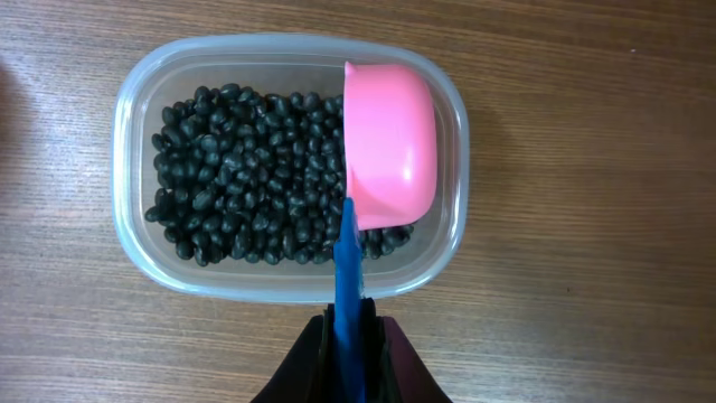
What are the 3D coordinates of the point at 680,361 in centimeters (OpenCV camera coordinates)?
(23.7, 11.6, 26.1)

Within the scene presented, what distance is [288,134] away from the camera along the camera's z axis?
7.79 inches

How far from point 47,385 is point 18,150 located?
0.150 m

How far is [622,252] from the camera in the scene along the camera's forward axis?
25.5 cm

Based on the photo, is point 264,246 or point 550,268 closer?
point 264,246

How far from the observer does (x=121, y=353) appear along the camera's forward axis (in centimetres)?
23.2

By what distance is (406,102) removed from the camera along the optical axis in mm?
140

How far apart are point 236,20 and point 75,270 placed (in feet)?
0.619

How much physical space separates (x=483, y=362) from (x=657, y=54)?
247mm

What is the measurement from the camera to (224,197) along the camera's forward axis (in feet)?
0.609

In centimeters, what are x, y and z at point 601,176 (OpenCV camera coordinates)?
(17.3, -1.7, 25.2)

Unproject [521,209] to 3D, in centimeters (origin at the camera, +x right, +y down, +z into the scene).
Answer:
(11.5, 0.6, 24.8)

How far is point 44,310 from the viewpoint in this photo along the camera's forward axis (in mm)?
227

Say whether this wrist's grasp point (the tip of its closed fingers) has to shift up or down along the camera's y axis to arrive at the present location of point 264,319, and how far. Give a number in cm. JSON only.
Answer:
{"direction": "down", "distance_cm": 4.3}

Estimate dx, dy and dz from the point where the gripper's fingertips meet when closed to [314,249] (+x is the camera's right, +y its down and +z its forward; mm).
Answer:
(-21, -9, 97)

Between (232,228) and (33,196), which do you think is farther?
(33,196)

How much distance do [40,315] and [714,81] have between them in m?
0.481

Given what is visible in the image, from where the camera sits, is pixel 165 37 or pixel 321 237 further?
pixel 165 37

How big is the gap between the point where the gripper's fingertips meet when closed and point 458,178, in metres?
0.102

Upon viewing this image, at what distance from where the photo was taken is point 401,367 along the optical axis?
0.215ft

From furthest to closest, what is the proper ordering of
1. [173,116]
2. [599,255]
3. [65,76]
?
[599,255], [65,76], [173,116]

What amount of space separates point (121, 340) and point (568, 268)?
30.4 centimetres

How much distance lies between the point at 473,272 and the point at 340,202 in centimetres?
11.1

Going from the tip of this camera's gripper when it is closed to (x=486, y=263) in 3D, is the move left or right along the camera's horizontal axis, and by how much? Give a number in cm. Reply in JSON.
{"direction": "right", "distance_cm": 9.0}

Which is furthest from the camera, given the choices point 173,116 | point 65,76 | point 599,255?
point 599,255

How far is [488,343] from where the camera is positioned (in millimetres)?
250

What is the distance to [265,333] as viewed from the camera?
238mm
